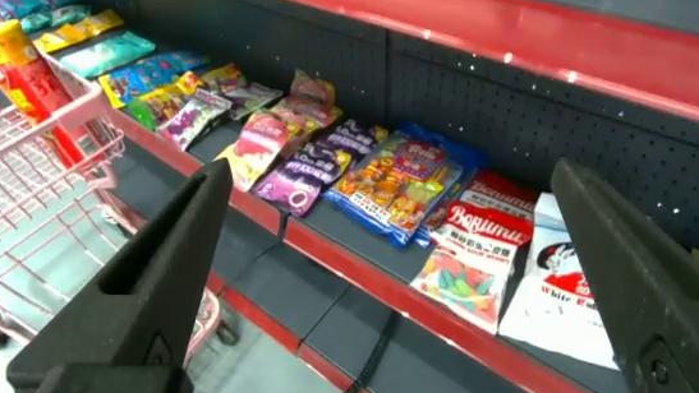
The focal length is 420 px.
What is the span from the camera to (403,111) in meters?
0.807

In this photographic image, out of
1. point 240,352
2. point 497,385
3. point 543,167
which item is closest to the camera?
point 543,167

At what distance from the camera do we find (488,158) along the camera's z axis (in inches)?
29.57

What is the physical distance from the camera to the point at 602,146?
0.612 m

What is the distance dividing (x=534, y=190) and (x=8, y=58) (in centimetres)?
78.3

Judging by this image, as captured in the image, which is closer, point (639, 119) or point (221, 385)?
point (639, 119)

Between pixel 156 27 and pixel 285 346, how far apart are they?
0.930 meters

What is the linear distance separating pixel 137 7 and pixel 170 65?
0.981 ft

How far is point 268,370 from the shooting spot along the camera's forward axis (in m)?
1.052

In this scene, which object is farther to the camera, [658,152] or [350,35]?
[350,35]

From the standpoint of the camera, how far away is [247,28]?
94.1cm

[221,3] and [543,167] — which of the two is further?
[221,3]

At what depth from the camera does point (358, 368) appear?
0.939m

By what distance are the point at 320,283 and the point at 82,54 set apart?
0.826 m

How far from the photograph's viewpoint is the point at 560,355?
52.3 centimetres

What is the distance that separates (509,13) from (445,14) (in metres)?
0.043

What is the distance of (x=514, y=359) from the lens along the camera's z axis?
1.769 feet

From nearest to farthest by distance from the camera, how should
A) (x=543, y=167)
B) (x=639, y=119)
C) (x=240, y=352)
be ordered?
(x=639, y=119) → (x=543, y=167) → (x=240, y=352)

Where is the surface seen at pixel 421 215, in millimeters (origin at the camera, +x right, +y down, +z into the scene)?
(111, 28, 646)

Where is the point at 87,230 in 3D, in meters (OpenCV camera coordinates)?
(-0.824, 0.106, 1.356)

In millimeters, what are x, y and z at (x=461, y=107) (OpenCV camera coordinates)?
(195, -153, 719)

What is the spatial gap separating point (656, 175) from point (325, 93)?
60.7cm

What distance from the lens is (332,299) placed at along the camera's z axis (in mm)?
1047
